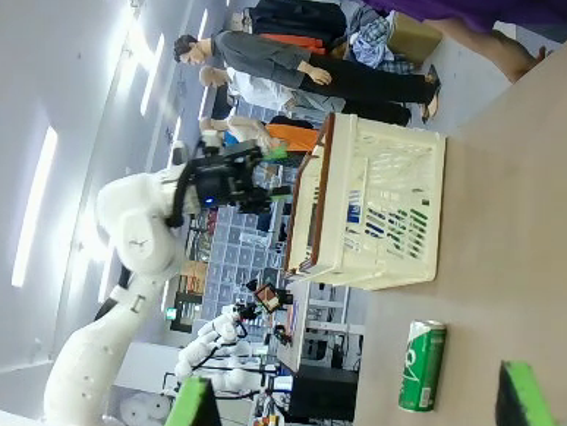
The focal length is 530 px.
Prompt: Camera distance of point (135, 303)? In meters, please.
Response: 0.943 meters

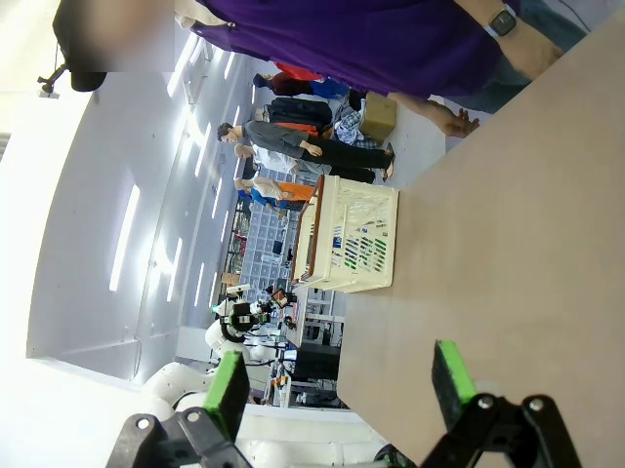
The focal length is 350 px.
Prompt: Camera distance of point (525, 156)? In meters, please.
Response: 0.413 meters

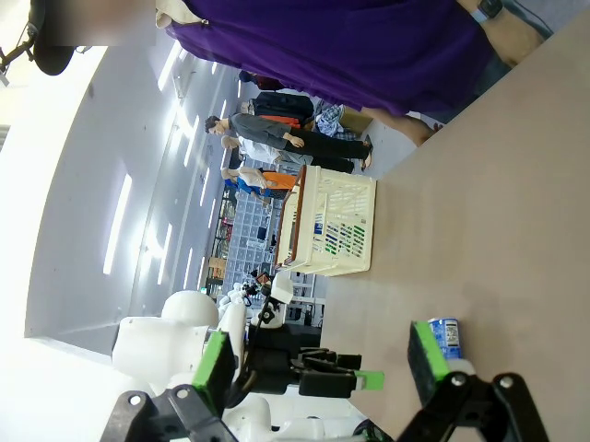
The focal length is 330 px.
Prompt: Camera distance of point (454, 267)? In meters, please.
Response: 0.484 meters

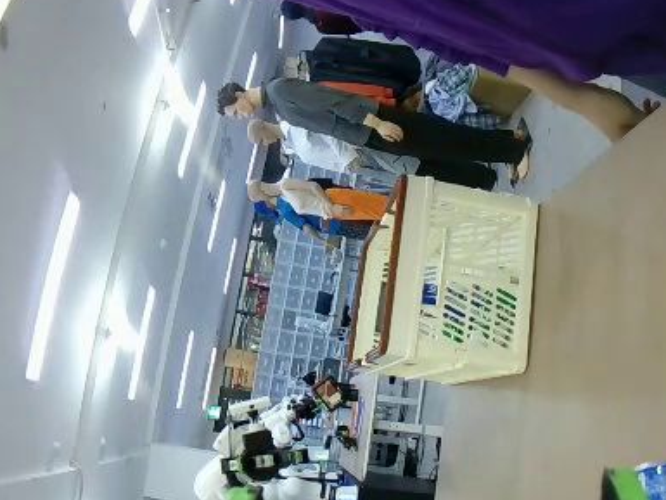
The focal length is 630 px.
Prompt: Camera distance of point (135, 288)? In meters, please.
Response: 5.013 meters

